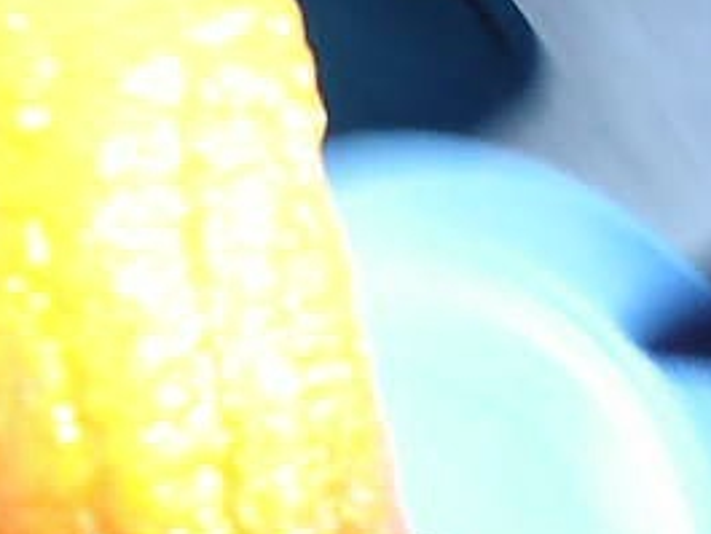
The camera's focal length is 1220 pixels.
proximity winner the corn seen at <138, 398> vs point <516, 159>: The corn seen at <138, 398>.
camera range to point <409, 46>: 42.3cm.
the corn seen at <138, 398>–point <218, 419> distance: 0.7cm.
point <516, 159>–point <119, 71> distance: 34.9cm.
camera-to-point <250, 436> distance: 9.2cm.
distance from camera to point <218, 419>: 9.1cm.
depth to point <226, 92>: 9.6cm.
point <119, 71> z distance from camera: 9.1cm.
